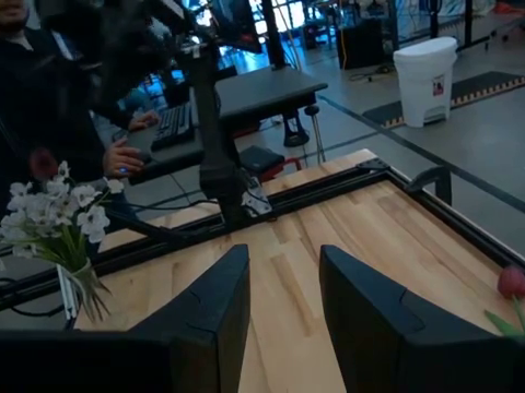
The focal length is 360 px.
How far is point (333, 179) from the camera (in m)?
0.866
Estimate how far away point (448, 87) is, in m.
2.816
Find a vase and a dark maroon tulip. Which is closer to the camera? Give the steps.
Vase: at (105, 314), depth ≈ 68.4 cm
Dark maroon tulip: at (514, 287), depth ≈ 47.7 cm
Depths: 47.7 < 68.4
Closer: dark maroon tulip
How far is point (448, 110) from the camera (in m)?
2.932
